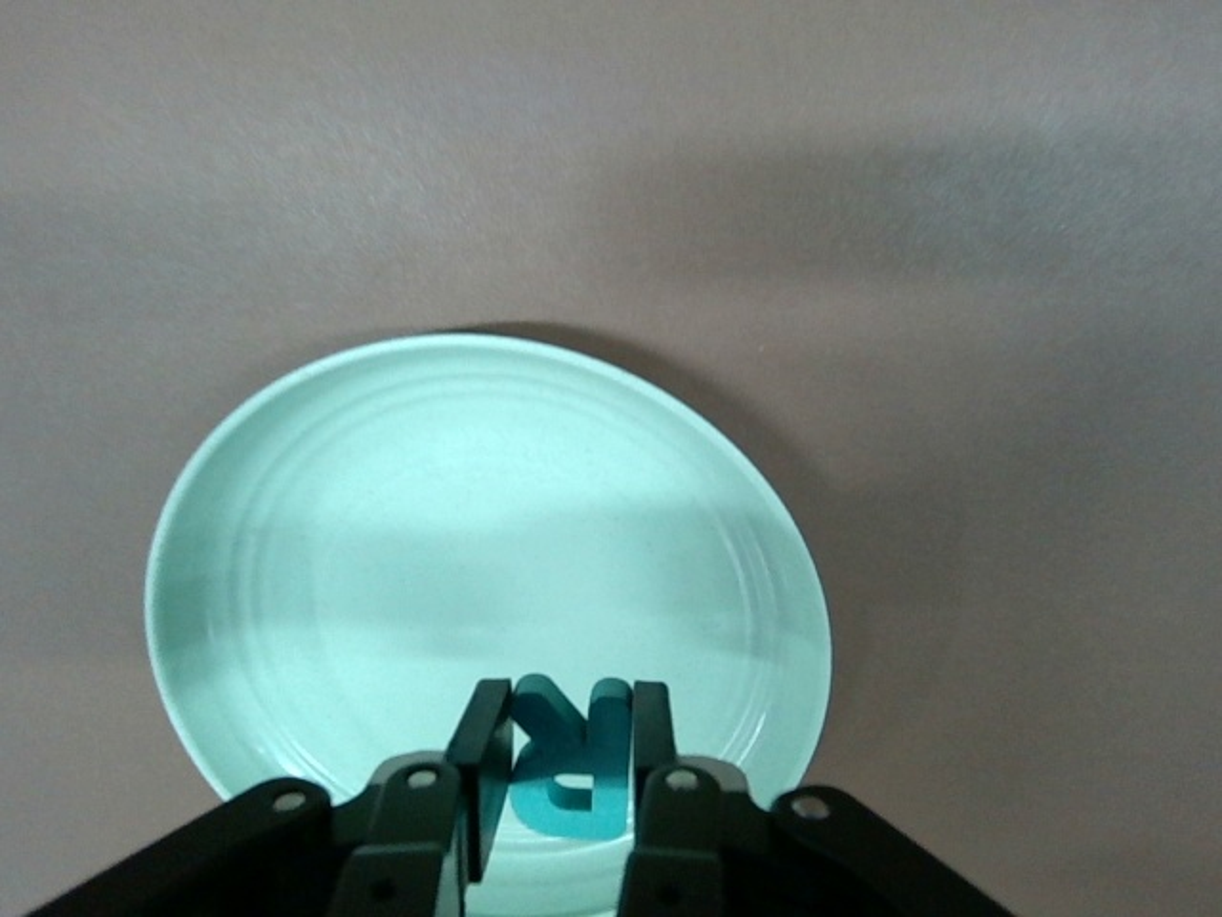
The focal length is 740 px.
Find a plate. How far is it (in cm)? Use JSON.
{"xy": [430, 514], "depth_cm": 22.2}
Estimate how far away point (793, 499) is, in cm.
22.2
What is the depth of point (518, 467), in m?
0.215
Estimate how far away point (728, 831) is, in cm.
11.0
